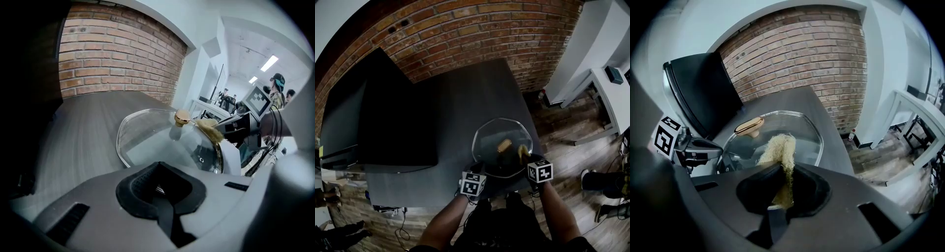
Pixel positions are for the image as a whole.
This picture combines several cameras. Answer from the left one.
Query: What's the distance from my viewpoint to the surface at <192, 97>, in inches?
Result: approx. 40.6 inches
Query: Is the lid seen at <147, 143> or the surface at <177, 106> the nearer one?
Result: the lid seen at <147, 143>
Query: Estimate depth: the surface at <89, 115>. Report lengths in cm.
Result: approx. 20.2 centimeters
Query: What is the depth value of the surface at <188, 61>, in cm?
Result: approx. 73.6 centimeters
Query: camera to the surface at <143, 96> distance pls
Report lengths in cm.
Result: approx. 50.6 centimeters
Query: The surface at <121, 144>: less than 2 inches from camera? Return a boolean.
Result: false
